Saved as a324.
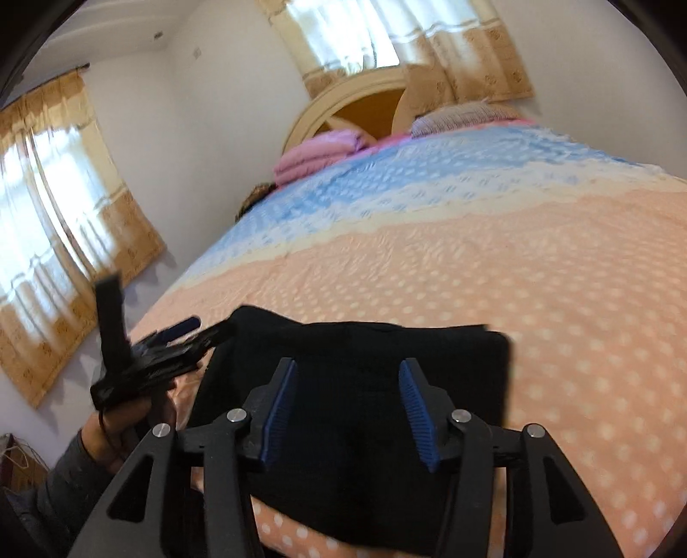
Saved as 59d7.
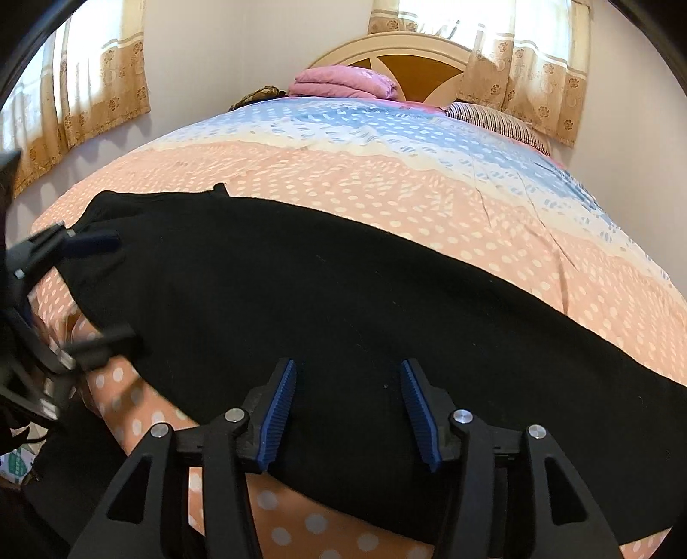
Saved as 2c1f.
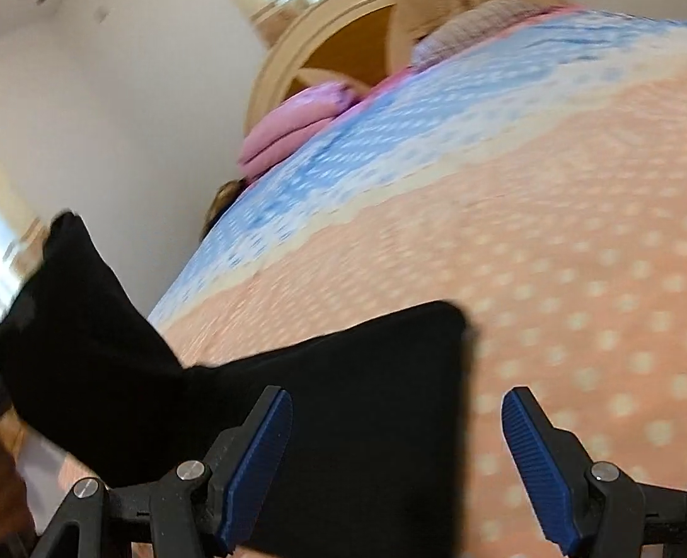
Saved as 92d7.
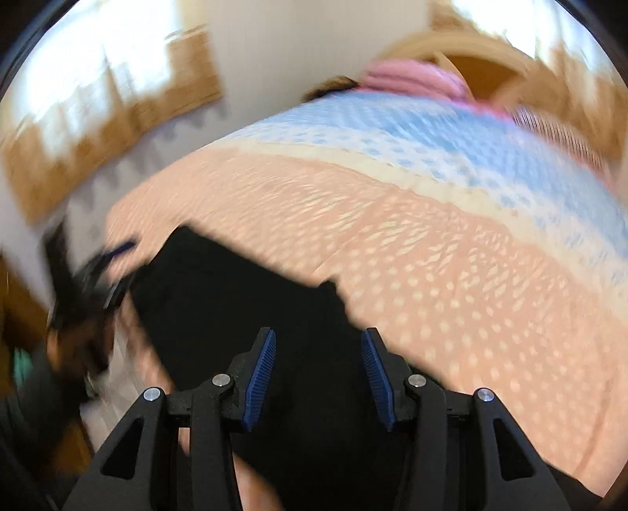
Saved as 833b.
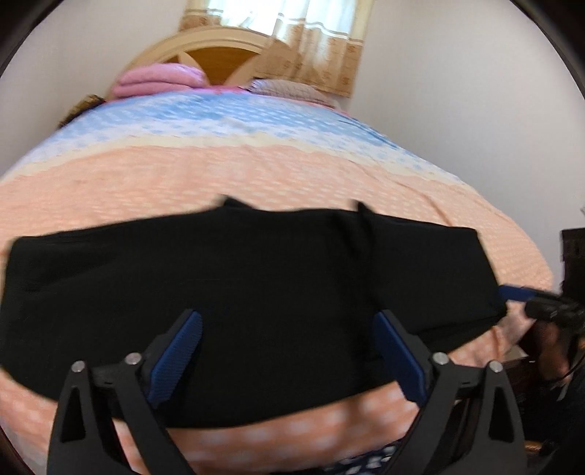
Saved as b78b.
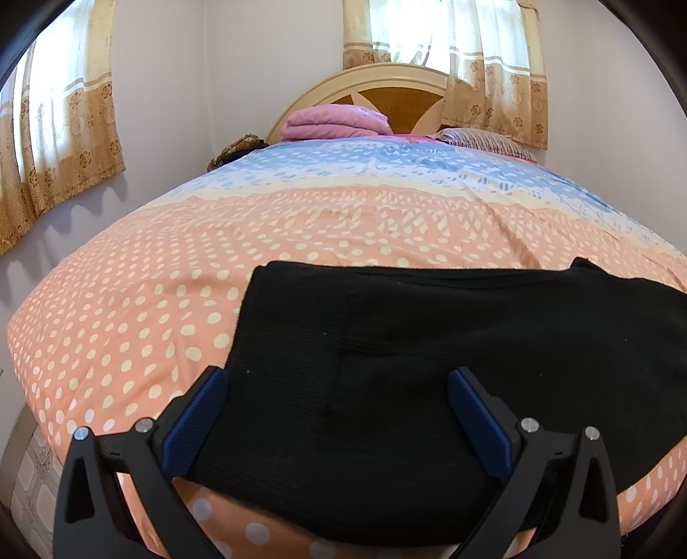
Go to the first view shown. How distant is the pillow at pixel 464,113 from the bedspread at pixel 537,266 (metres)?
1.49 meters
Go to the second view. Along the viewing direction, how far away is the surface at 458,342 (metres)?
0.14 meters
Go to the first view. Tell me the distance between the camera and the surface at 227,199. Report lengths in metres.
2.28 meters
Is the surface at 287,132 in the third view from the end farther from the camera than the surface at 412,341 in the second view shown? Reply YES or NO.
YES
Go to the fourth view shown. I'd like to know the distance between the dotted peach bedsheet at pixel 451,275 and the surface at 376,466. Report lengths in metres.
0.21 meters
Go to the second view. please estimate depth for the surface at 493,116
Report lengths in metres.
1.09 meters
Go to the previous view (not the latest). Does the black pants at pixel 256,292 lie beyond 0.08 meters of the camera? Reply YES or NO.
YES
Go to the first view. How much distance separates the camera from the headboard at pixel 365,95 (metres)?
1.46 meters
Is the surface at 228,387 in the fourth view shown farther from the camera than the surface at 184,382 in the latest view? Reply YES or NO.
NO
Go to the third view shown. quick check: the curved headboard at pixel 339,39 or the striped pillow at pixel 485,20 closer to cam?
The striped pillow
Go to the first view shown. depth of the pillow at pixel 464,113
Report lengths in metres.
1.15 meters
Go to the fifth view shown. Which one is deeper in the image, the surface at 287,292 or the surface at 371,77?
The surface at 371,77
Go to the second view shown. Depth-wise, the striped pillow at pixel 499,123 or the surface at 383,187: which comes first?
The surface at 383,187
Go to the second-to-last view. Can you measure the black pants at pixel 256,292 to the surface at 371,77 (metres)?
2.37 meters
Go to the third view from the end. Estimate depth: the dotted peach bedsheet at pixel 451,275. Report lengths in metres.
0.24 meters
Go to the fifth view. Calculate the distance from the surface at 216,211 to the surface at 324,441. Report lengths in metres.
0.20 meters
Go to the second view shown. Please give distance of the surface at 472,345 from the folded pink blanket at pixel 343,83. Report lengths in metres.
1.62 meters
